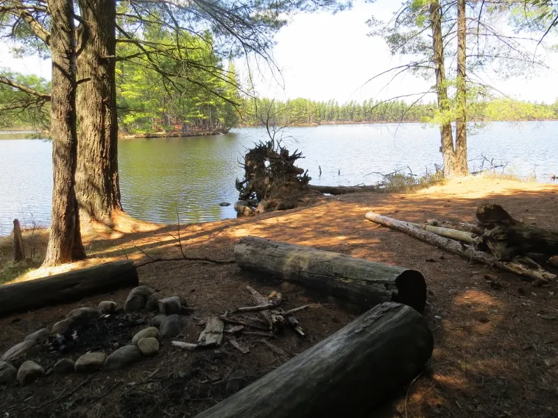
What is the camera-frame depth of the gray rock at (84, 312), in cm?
345.5
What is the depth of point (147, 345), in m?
2.828
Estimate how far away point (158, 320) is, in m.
3.281
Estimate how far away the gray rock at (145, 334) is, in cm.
301.2
